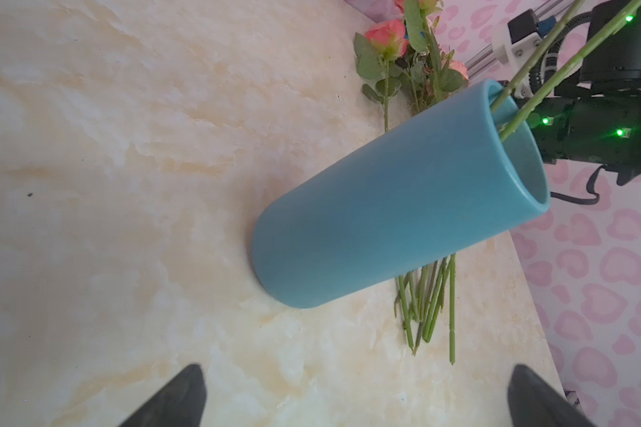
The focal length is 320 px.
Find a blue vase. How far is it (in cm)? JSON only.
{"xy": [433, 188], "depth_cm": 16.2}
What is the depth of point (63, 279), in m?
0.19
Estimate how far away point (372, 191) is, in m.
0.19
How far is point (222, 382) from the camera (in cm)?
22.9
